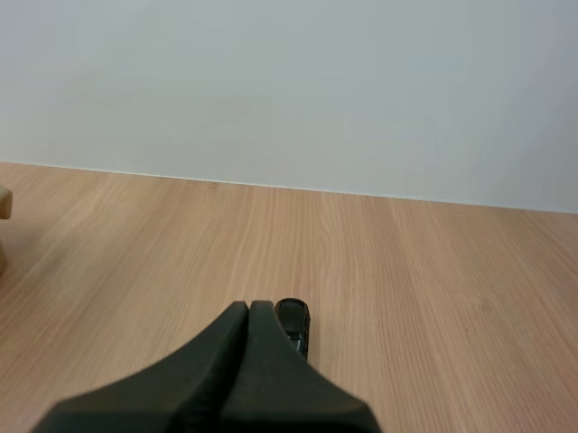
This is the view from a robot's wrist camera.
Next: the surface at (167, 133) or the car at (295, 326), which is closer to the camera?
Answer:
The nearer one is the car at (295, 326).
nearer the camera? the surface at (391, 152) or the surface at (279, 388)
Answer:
The closer one is the surface at (279, 388).
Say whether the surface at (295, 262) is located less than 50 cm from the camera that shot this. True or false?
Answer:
True
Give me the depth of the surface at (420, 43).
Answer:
The depth is 33.3 cm.
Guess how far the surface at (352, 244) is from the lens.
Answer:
The depth is 35.5 cm.
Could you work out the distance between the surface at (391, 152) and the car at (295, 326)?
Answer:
Straight line: 24.5 cm.
